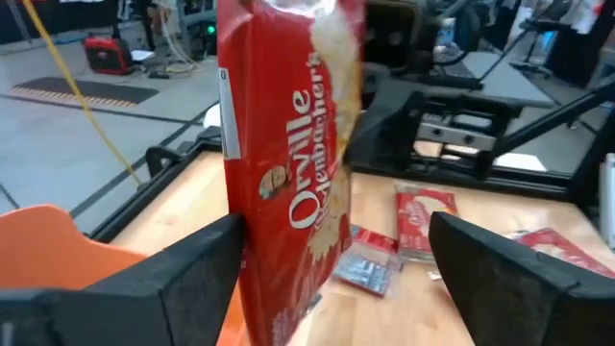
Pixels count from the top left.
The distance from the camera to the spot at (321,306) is 36.5 cm.
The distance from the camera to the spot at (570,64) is 345.2 cm.
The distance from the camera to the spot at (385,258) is 42.8 cm.
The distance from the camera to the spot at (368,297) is 37.7 cm.
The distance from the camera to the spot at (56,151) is 219.7 cm.
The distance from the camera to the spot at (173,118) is 271.1 cm.
